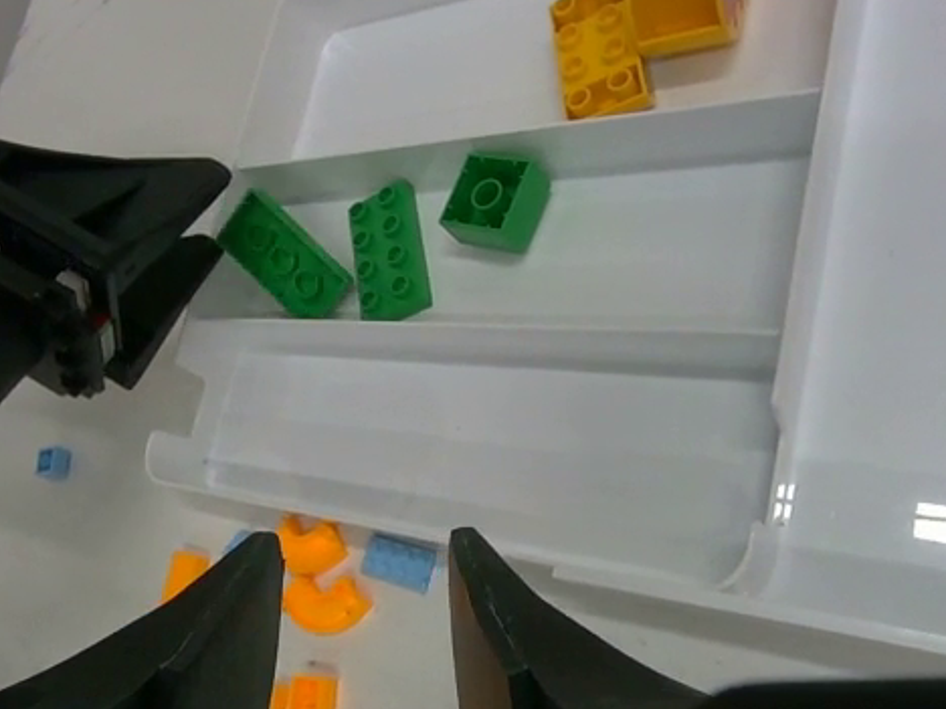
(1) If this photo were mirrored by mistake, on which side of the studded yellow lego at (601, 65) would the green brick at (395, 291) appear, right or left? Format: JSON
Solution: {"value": "right"}
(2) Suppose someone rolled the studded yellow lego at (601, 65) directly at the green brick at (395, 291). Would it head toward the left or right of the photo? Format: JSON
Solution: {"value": "left"}
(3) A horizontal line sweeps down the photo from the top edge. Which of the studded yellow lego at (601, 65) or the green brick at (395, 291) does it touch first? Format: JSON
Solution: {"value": "the studded yellow lego"}
